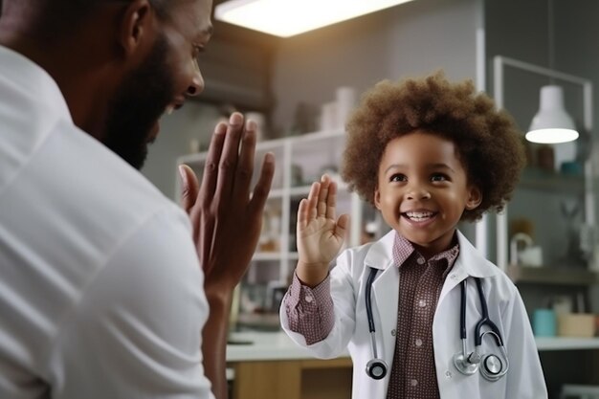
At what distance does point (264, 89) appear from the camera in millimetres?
4977

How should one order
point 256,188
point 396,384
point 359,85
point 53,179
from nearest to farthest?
point 53,179 → point 256,188 → point 396,384 → point 359,85

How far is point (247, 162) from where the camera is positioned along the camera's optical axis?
0.75 m

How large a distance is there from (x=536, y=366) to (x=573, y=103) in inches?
92.1

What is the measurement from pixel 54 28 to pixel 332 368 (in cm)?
137

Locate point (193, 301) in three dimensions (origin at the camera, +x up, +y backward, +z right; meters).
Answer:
(-0.08, -0.57, -0.08)

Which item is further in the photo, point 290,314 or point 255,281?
point 255,281

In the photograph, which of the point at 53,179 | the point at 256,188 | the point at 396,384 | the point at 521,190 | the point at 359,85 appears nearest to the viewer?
the point at 53,179

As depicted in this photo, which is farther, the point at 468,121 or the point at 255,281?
the point at 255,281

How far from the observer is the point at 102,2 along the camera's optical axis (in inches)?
25.3

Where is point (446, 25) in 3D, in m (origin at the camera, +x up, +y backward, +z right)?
(0.81, -3.44, 0.68)

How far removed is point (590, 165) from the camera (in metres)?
3.21

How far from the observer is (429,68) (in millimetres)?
3531

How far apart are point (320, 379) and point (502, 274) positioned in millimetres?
783

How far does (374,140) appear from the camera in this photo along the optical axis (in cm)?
124

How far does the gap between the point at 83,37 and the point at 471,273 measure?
692 mm

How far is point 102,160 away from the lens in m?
0.57

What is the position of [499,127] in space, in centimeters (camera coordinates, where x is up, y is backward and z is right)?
(12, -124, 33)

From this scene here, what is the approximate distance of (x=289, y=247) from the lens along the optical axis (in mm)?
4250

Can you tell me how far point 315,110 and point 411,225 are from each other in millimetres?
3436

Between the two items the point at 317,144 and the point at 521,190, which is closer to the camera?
the point at 521,190

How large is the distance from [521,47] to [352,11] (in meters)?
0.98

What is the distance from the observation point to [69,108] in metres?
0.68
